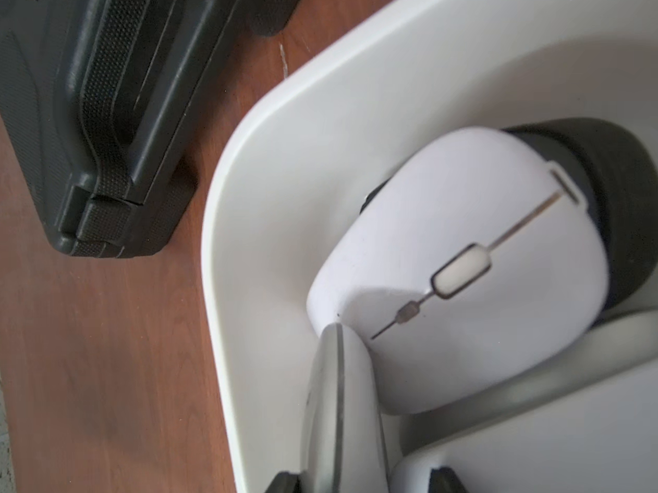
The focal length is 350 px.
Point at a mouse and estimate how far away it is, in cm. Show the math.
Location: (462, 276)
Edges: (385, 184), (536, 363)
Apparent size = sqrt((536 - 385)^2 + (363 - 184)^2) = 234 px
Actual size ≈ 5.7 cm
Distance = focal length * actual size / apparent size = 350 * 5.7 / 234 = 8.5 cm
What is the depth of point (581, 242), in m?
0.073
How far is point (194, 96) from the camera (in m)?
0.174
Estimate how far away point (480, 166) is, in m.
0.079
